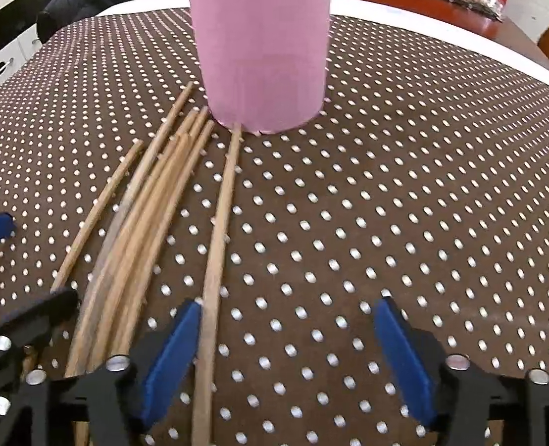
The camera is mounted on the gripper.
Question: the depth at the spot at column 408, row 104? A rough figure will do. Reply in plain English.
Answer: Close to 192 mm.

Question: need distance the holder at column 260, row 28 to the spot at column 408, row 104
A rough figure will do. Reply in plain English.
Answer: Approximately 124 mm.

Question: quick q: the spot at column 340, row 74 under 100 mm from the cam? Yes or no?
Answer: no

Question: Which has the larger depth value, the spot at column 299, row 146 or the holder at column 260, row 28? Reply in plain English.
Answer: It would be the spot at column 299, row 146.

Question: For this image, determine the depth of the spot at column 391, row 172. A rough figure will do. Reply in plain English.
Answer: That's 159 mm.

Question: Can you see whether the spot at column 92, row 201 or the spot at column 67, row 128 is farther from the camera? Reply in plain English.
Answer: The spot at column 67, row 128.

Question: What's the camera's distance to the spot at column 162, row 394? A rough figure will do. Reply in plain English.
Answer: The spot at column 162, row 394 sits about 70 mm away.

